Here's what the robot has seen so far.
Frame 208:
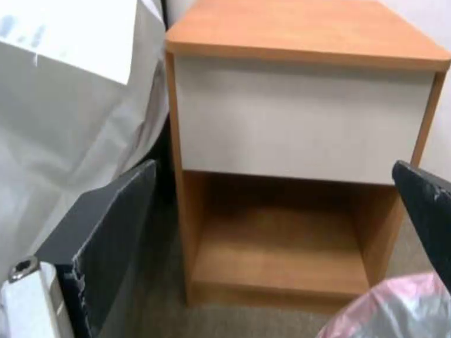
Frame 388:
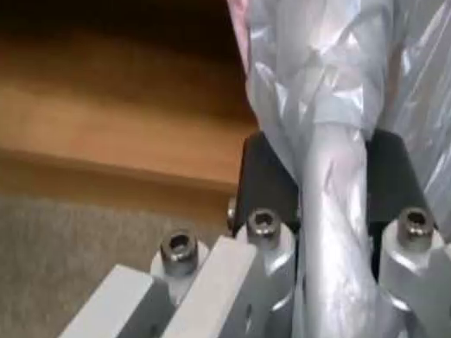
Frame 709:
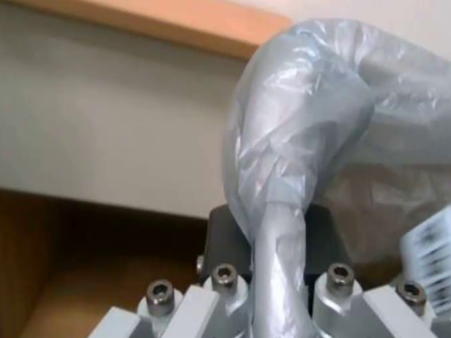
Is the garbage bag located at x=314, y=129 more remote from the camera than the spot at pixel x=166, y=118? No.
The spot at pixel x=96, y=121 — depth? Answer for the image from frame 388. Around 20.3 inches.
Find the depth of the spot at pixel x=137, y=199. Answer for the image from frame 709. Around 14.4 inches.
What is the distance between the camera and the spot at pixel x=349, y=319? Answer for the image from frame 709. Around 3.4 inches.
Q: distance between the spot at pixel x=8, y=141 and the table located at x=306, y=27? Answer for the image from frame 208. Around 15.4 inches.
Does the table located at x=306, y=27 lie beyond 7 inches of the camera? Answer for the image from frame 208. Yes.
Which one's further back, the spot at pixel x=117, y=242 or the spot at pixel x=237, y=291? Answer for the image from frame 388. The spot at pixel x=117, y=242.
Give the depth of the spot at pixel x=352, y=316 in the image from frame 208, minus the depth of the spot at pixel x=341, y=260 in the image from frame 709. 6.2 inches.
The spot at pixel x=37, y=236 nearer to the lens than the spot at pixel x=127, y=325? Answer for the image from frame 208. Yes.
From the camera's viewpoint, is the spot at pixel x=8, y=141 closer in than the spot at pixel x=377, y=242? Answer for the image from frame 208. Yes.
